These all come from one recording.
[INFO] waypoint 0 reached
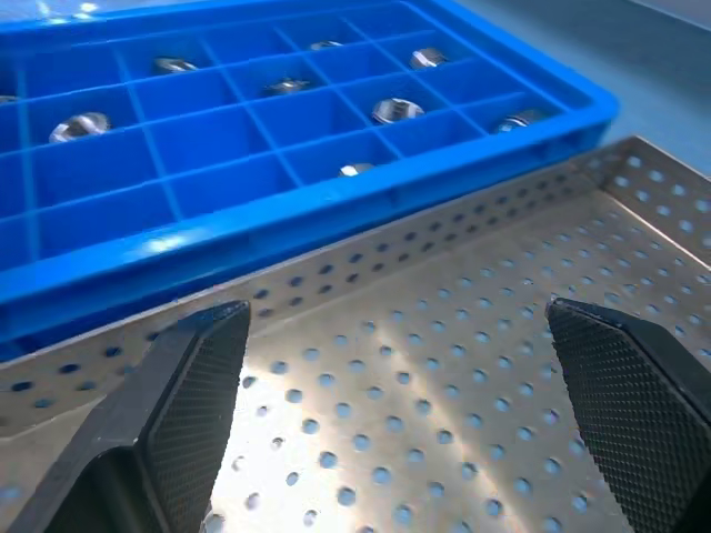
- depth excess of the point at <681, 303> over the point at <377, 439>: 57 millimetres
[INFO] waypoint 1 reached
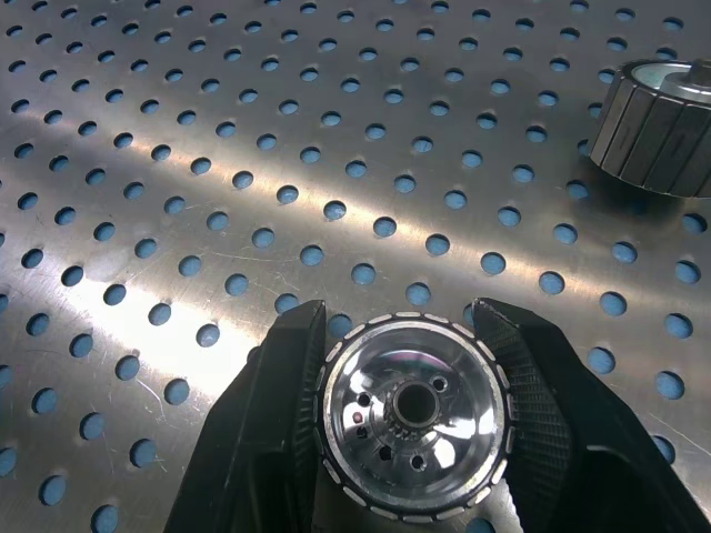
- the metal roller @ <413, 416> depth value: 81 millimetres
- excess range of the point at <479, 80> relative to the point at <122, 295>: 29 millimetres
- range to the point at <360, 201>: 133 millimetres
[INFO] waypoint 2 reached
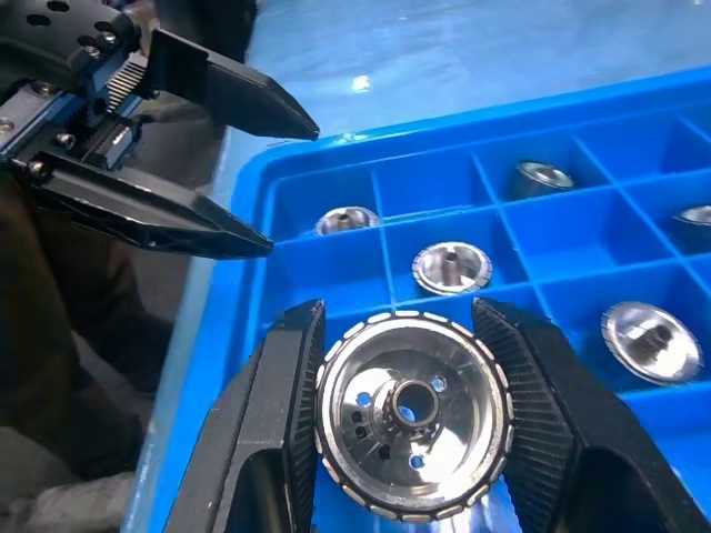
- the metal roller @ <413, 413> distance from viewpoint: 79 millimetres
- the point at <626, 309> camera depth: 166 millimetres
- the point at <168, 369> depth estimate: 215 millimetres
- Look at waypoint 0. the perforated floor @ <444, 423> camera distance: 188 millimetres
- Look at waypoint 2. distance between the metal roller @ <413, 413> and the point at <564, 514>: 27 millimetres
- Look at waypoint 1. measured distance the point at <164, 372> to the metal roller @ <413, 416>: 68 millimetres
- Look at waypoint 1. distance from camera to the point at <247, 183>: 138 millimetres
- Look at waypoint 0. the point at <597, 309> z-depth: 87 millimetres
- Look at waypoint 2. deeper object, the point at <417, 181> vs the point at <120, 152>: The point at <417, 181>
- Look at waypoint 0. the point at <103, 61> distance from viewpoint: 312 millimetres
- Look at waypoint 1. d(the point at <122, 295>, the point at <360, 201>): 74 millimetres
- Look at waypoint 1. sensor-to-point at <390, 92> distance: 154 millimetres
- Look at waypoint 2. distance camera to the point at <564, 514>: 65 millimetres
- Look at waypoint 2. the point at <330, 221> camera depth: 222 millimetres
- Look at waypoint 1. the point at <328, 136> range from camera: 144 millimetres
